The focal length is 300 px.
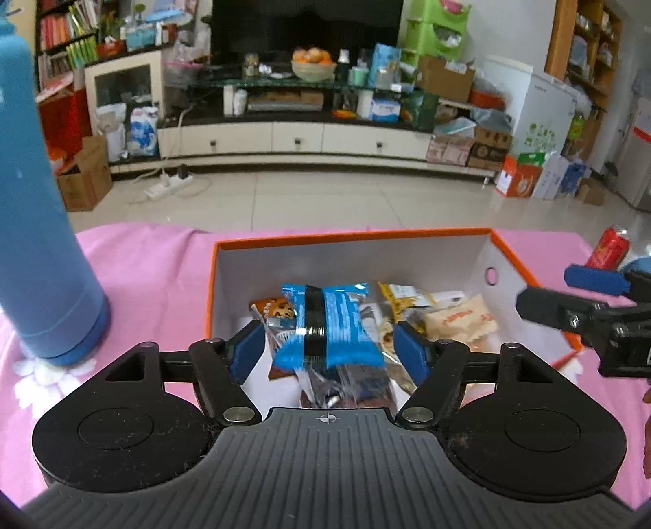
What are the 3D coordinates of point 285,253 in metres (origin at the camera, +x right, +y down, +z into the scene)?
(-0.039, -0.003, 0.255)

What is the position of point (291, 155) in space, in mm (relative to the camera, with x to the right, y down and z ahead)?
(-194, -481, 1375)

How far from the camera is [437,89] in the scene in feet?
4.505

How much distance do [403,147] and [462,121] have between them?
0.397m

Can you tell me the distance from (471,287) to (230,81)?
134.4 centimetres

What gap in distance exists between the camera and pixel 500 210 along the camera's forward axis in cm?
147.4

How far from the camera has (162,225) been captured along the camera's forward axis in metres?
0.399

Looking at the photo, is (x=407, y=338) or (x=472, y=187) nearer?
(x=407, y=338)

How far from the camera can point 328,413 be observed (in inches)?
2.46

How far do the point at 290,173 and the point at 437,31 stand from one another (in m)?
1.216

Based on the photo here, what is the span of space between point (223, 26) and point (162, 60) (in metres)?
0.365

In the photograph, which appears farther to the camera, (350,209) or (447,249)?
(350,209)

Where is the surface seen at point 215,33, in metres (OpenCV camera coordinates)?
(-0.605, -1.155, 1.168)

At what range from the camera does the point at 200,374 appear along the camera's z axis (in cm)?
7.5

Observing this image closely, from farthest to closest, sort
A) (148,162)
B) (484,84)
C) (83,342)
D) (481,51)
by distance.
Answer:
(481,51)
(484,84)
(148,162)
(83,342)

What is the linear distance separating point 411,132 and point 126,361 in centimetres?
153.2

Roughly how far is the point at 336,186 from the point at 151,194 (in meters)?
0.856

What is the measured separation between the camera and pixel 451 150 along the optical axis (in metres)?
1.468

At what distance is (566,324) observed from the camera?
107 millimetres

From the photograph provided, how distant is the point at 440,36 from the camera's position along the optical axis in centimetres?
134.6

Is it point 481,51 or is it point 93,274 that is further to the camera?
point 481,51

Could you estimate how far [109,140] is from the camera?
3.697ft

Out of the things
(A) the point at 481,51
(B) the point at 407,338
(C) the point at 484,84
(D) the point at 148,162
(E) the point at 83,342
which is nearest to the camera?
(B) the point at 407,338
